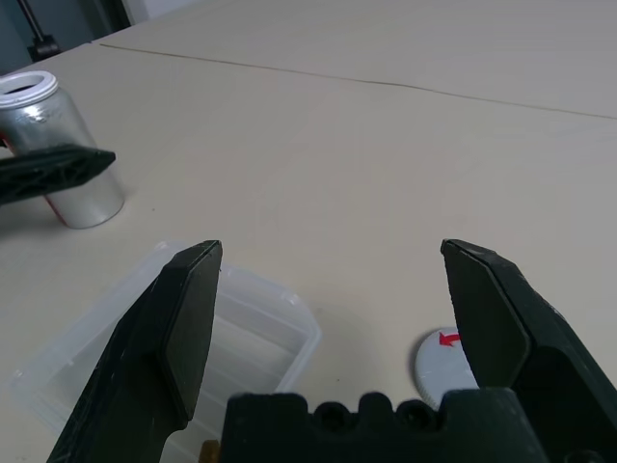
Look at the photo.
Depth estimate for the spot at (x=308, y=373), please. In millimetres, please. About 206 millimetres.
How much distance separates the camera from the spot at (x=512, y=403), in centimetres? Roughly 6.2 centimetres from the viewpoint.
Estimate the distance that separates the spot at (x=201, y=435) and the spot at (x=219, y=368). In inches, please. About 1.4 inches.
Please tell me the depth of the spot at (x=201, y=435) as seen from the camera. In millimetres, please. The spot at (x=201, y=435) sits about 188 millimetres away.
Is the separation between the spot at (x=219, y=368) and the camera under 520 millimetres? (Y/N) Y
